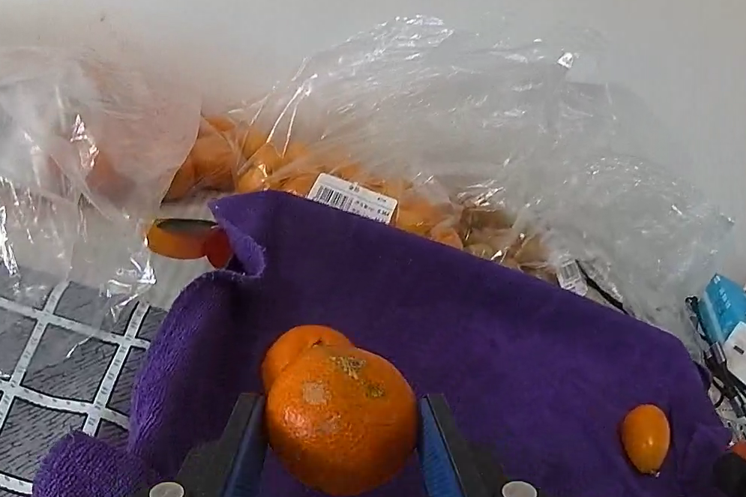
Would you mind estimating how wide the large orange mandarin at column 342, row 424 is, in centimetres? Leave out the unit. 3.7
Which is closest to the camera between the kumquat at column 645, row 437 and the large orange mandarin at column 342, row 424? large orange mandarin
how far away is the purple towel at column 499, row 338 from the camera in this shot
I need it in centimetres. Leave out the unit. 27.4
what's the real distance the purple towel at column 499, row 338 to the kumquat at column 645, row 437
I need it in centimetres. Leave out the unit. 11.2
